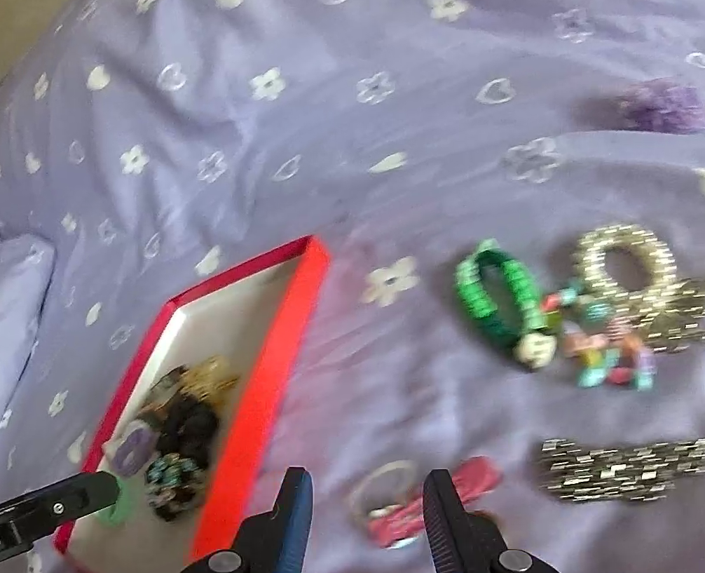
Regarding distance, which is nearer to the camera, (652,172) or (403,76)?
(652,172)

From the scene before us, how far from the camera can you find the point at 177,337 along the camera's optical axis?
1.397 feet

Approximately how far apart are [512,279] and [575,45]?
1.141ft

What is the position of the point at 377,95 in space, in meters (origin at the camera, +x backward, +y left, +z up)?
(-0.481, -0.028, 0.231)

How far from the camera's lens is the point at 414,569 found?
0.148 m

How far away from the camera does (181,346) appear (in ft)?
1.333

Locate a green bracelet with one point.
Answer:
(491, 294)

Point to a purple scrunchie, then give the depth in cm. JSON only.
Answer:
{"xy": [660, 100], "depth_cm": 25.2}

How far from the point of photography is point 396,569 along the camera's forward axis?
0.151 metres

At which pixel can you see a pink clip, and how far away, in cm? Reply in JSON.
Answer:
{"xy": [408, 505], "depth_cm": 16.9}

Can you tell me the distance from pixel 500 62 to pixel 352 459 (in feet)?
1.419

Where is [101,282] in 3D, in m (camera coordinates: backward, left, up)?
(-0.620, 0.406, 0.023)

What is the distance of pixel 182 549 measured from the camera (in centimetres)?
21.7

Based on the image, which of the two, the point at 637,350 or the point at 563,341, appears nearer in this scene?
the point at 637,350

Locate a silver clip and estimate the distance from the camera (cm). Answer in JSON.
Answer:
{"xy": [624, 469], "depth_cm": 13.8}

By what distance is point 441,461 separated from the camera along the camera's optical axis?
0.612ft

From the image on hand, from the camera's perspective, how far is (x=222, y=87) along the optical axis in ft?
1.718

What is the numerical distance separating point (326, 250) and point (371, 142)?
0.149m

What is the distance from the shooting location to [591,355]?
182 millimetres

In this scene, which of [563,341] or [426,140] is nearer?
[563,341]

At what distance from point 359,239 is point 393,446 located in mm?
186
